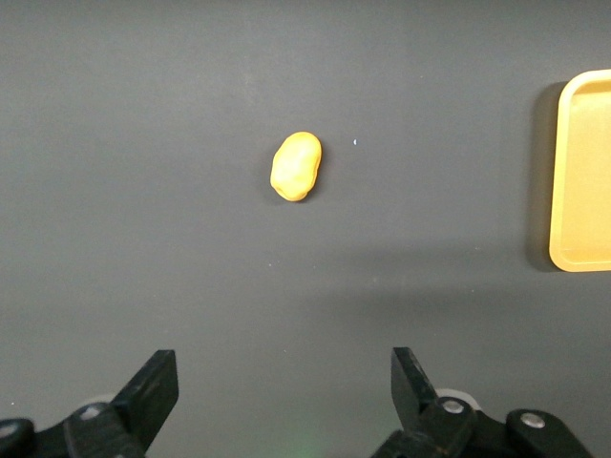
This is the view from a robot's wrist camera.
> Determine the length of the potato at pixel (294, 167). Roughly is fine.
Best guess, 0.09 m.
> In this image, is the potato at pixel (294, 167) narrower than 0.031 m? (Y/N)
N
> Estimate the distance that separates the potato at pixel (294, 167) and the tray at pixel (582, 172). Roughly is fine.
0.39 m
